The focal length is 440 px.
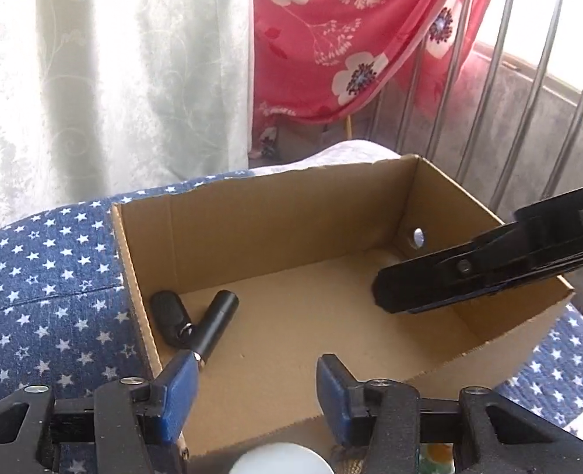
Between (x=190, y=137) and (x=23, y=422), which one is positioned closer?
(x=23, y=422)

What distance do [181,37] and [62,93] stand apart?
34.9cm

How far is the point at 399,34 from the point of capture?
1.207 m

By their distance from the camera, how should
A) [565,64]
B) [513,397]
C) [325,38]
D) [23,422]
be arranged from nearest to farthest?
[23,422]
[513,397]
[565,64]
[325,38]

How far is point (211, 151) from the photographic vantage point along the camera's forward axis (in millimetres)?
1230

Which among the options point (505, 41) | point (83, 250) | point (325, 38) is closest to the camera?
point (83, 250)

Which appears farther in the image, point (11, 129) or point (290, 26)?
point (290, 26)

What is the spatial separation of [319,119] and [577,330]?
1193 millimetres

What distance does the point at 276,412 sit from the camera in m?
0.298

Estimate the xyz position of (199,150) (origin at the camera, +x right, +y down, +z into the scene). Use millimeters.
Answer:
(-257, -246, 1210)

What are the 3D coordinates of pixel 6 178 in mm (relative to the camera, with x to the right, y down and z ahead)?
(-385, -85, 504)

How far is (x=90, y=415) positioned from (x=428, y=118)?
1467 mm

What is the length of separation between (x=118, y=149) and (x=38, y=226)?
58.9 cm

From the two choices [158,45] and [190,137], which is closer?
[158,45]

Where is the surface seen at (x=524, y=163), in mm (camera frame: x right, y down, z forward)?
(670, -215, 1117)

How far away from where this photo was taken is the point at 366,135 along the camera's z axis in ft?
5.239

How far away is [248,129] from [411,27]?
0.598 m

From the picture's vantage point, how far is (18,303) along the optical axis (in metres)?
0.344

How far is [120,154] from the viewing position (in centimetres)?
99.8

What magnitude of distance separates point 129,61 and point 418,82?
933mm

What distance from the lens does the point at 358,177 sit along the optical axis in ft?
1.354

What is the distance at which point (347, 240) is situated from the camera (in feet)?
1.481

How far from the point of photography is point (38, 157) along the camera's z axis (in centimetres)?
56.5
